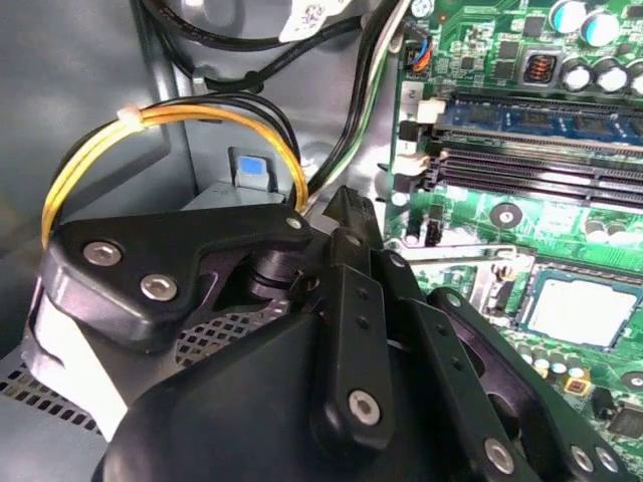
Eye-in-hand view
what is distance of the spot at pixel <599, 30> to the camera about 11.1 centimetres
From where this photo was taken, how far away is the spot at pixel <208, 180>? about 21.6 centimetres
How far is the cpu located at <581, 308> from where the picture was taken? about 16.1 centimetres
Determine the additional camera distance of the spot at pixel <223, 58> over the spot at pixel <497, 464>. about 11.2 centimetres
Looking at this photo, what's the depth of the spot at pixel <512, 385>? about 9.5 centimetres
Along the viewing direction, how far away is the spot at pixel <328, 345>? about 7.5 centimetres
